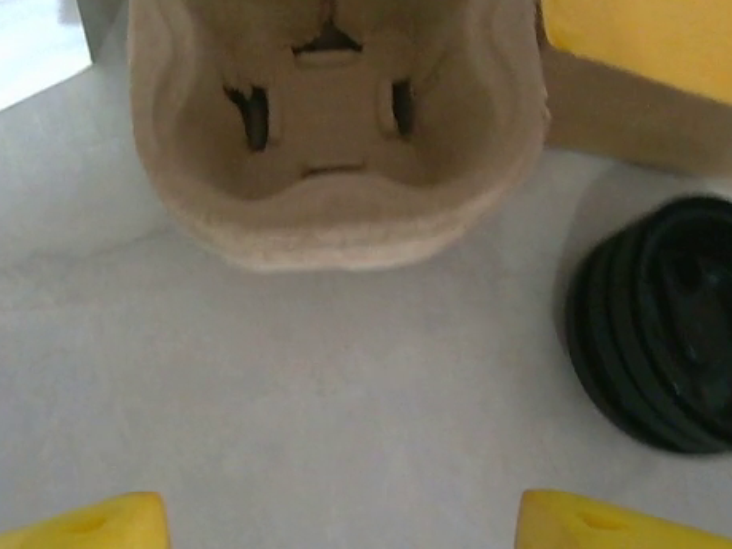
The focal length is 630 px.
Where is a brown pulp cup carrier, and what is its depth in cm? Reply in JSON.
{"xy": [333, 81], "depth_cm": 20.0}
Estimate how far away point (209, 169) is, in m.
0.169
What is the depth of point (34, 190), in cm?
20.8
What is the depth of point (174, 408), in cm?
20.7
